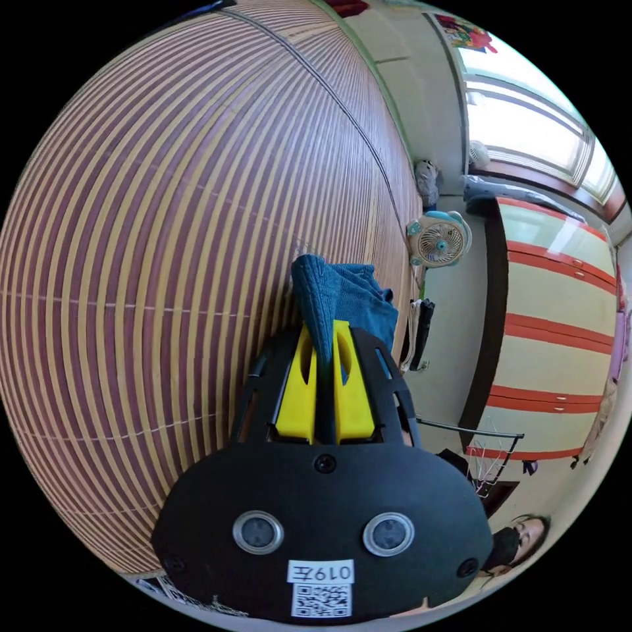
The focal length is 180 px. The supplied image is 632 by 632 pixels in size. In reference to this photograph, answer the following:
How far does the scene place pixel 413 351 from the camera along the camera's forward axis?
1.514 meters

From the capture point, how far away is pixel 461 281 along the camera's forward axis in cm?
192.5

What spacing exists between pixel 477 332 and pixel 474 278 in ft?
2.182

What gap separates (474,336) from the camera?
1.820 metres

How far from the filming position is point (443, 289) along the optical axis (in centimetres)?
211.1

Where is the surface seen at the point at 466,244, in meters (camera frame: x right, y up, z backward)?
(1.094, 0.569, -1.052)

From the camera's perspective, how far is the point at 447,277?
2055 millimetres

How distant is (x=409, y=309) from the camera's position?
150.3 cm

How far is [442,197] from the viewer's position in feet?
6.711

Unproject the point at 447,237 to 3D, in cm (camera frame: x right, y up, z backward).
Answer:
(95.5, 61.7, -110.2)

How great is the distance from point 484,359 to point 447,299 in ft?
2.974

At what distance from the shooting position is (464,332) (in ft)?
6.300

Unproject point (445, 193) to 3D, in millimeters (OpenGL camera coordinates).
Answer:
(1910, 1940, -2018)

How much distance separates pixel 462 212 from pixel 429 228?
1.682 meters

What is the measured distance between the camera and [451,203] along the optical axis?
6.402ft
